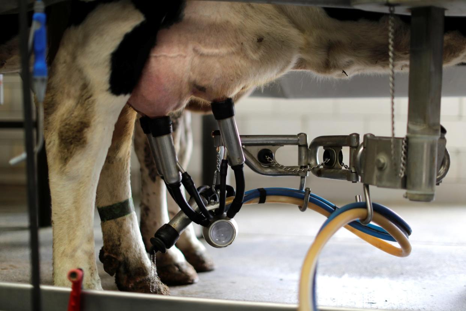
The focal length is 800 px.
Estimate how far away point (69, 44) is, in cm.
190.8
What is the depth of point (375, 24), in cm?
200.0
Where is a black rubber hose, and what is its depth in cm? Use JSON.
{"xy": [238, 190], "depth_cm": 201.3}
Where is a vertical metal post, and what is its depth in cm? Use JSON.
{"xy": [424, 101], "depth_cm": 172.6}
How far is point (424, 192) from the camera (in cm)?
171.1
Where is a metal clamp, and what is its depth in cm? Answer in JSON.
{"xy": [367, 206], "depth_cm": 178.0}
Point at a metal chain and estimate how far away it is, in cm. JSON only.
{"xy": [392, 95], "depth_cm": 171.1}
